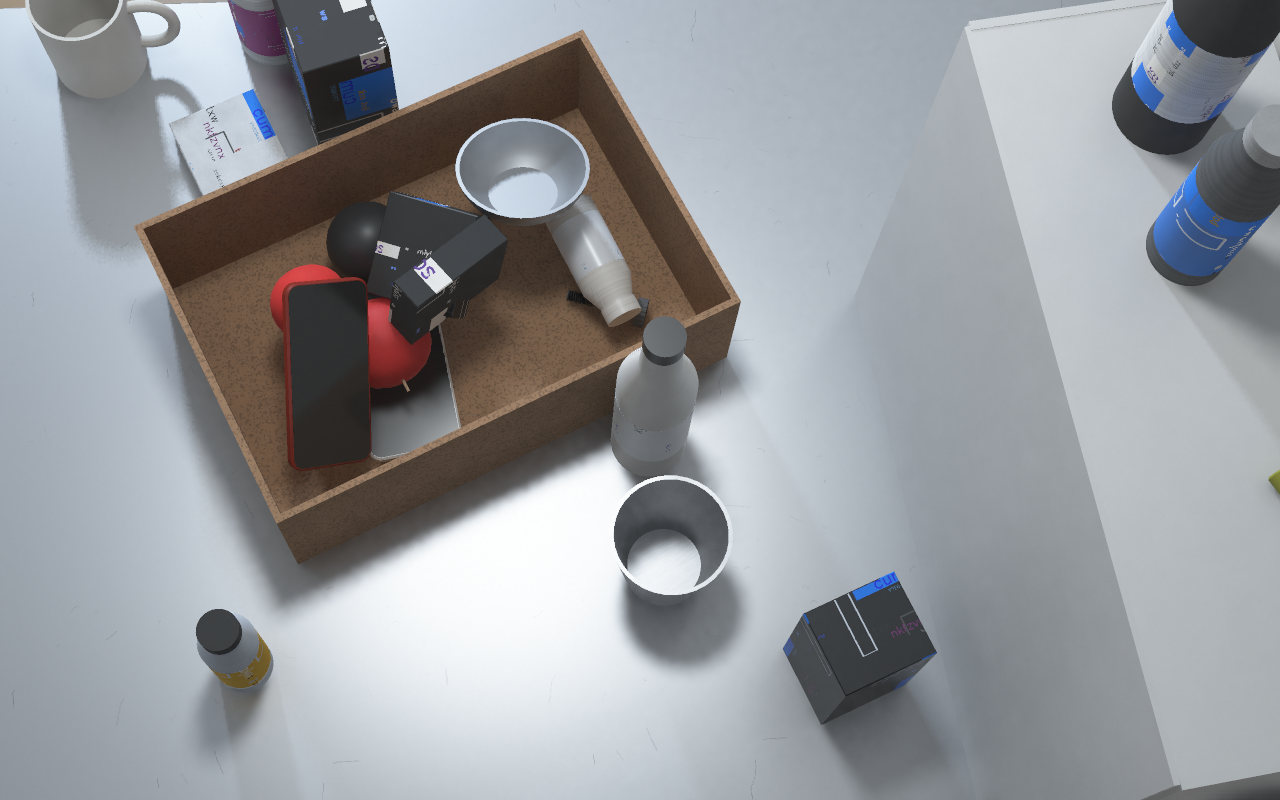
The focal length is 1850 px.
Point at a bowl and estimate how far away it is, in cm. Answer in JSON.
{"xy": [522, 171], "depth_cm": 146.3}
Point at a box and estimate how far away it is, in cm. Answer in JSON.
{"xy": [337, 63], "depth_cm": 139.3}
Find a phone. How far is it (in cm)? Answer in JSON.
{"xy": [327, 372], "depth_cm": 138.7}
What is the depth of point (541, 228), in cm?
153.4
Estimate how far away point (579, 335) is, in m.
1.504
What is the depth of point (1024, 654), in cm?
121.3
